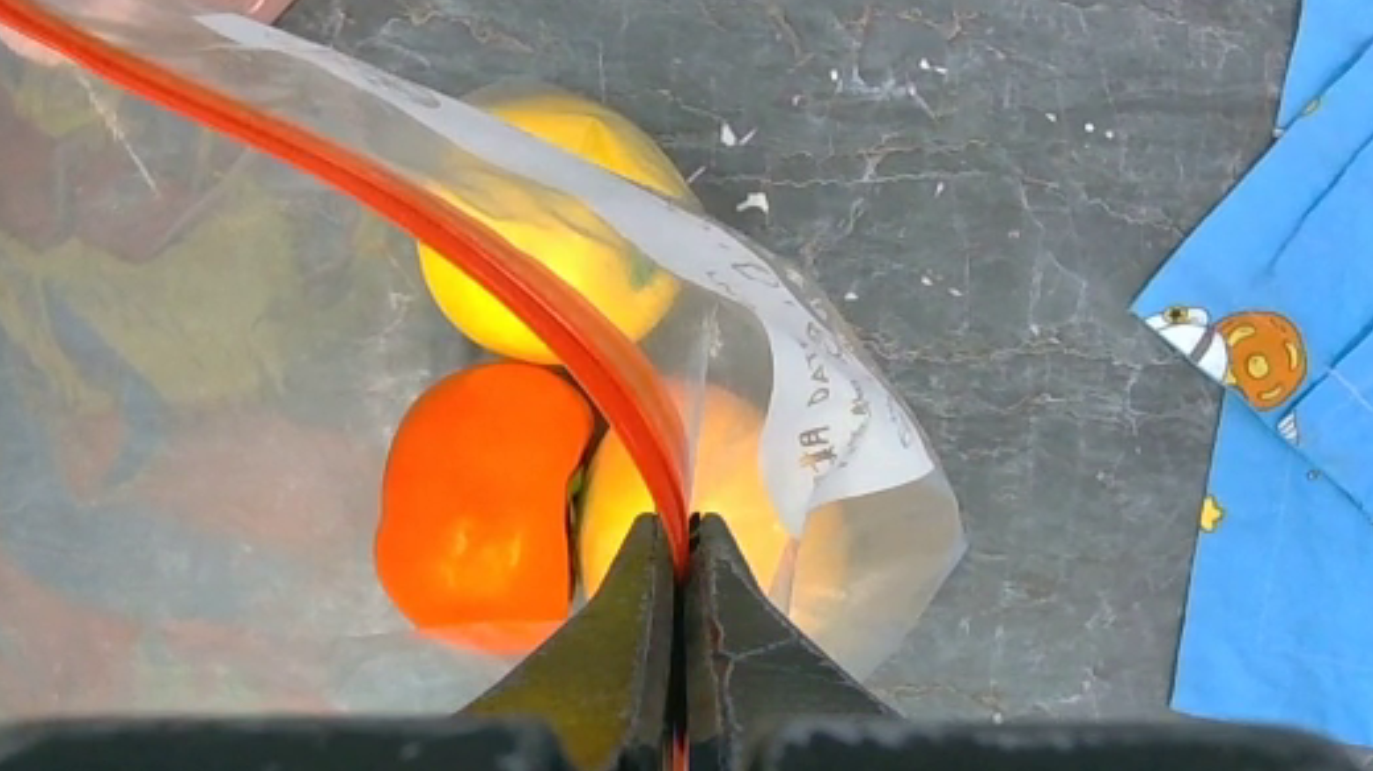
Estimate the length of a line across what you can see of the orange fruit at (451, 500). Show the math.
Real size: about 5.3 cm
Opposite edges: (384, 492), (565, 515)
Size in pixels = sqrt((565 - 384)^2 + (515 - 492)^2) = 182 px
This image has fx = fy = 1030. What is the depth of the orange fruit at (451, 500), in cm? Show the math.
Depth = focal length * real size / size in pixels = 1030 * 5.3 / 182 = 30.0 cm
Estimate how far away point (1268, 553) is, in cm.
35.2
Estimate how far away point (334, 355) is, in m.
0.36
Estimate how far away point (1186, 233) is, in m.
0.35
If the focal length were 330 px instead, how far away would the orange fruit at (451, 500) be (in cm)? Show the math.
Depth = focal length * real size / size in pixels = 330 * 5.3 / 182 = 9.6 cm
